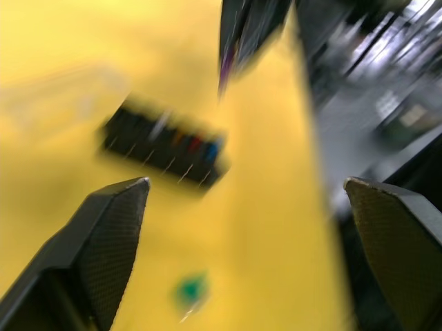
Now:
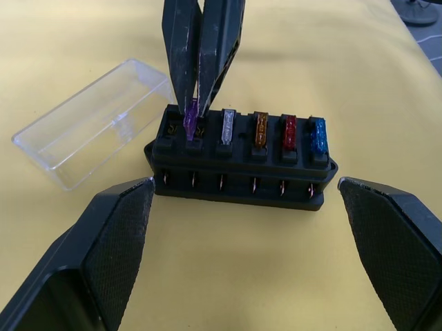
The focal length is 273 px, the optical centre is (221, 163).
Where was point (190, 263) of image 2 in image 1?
hidden
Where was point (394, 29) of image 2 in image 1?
[304, 94]
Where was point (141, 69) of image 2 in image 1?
[109, 72]
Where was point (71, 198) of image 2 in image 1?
[34, 155]
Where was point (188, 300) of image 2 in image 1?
hidden
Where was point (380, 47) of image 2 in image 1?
[290, 104]
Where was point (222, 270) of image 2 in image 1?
hidden
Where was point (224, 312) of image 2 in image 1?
hidden
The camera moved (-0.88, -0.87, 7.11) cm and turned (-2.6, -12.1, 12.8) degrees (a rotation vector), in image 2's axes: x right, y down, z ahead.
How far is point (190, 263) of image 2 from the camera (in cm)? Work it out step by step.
Match in image 1: hidden, so can't triangulate
Depth ≈ 12.7 cm
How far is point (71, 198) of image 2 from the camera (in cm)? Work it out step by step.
Match in image 1: (34, 155)
Lens distortion: small
Without the rotation = (34, 155) rotated by (2.6, 12.1, -12.8) degrees = (110, 175)
Disparity in x = 110 − 71 = 39 px
Pixels from centre = 110 − 221 = -111 px
Depth = (focal length × move right − pixels from centre × move ahead) ÷ disparity = (273 × (-0.88) − (-111) × 7.11) ÷ 39 = (-240.24 − (-789.21)) ÷ 39 = 548.97 ÷ 39 = 14.1 cm
